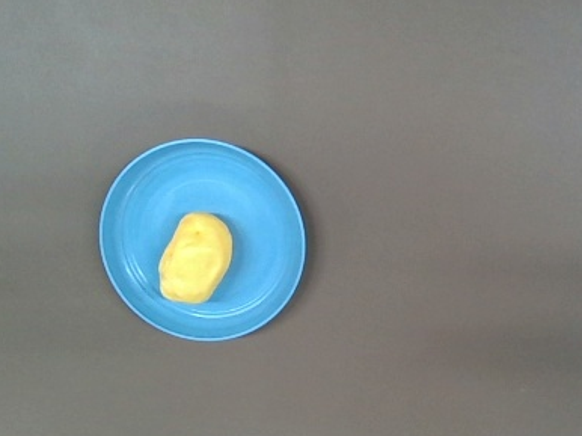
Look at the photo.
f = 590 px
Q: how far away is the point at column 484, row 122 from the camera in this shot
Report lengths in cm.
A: I'd say 55.0 cm.
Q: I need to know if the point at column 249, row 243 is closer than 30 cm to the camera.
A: no
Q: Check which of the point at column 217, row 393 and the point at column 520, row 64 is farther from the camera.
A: The point at column 217, row 393 lies farther out.
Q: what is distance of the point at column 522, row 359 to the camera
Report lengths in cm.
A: 58.3 cm, roughly.
